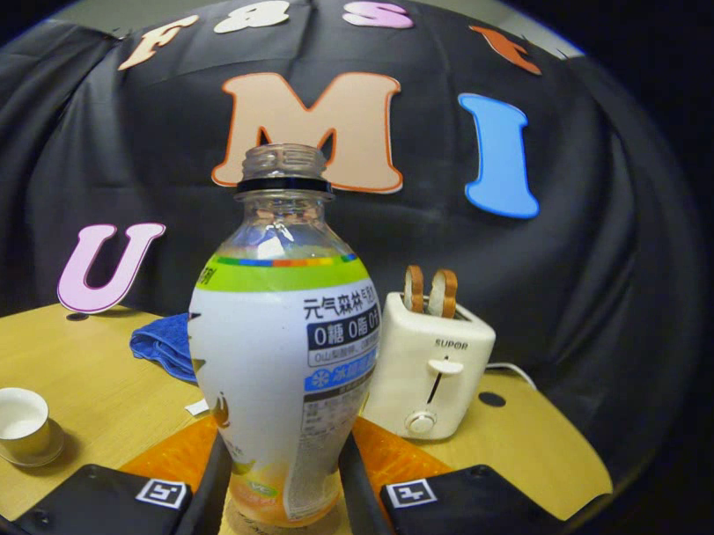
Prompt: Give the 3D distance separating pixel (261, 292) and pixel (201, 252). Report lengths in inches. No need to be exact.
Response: 28 in

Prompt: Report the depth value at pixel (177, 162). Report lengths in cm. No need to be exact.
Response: 61 cm

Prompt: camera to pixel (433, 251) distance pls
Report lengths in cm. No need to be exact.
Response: 61 cm

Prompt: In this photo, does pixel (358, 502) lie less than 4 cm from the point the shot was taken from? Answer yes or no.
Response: no

